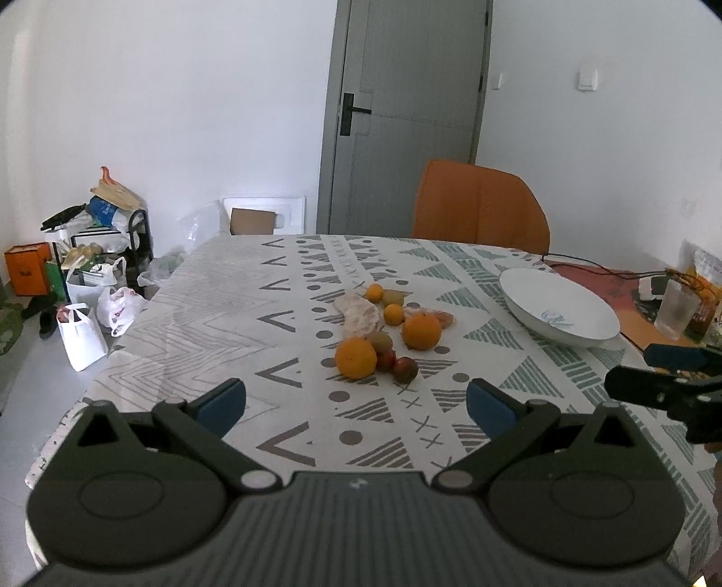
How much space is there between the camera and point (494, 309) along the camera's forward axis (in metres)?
0.46

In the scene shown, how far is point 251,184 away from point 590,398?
5.790 ft

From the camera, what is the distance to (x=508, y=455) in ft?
0.22

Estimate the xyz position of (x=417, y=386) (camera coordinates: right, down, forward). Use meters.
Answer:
(0.056, 0.081, 0.311)

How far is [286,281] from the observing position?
45.9cm

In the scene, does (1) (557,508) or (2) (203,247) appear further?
(2) (203,247)

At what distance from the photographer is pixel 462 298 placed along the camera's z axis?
1.526ft

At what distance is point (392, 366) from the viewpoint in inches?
12.58

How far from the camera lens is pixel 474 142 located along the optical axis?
1.73 metres

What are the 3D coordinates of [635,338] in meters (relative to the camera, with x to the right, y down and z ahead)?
(0.480, 0.065, 0.432)

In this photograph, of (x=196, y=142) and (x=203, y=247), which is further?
(x=196, y=142)

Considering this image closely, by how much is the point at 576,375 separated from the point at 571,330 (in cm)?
10.5

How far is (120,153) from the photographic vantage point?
140.2cm

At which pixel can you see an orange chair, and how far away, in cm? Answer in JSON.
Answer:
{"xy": [481, 208], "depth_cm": 94.9}

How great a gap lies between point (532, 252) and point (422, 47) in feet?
4.36

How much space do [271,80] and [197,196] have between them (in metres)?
0.75

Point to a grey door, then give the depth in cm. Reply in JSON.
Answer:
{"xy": [406, 113], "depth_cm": 160.3}

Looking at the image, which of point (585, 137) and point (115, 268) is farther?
point (115, 268)

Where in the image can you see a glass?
(676,308)

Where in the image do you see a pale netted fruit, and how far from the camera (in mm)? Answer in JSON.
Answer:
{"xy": [359, 315], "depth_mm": 385}

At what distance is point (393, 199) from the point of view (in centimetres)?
183.8

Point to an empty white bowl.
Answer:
[582,332]

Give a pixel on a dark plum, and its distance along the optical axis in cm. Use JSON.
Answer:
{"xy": [405, 369], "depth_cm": 30.5}
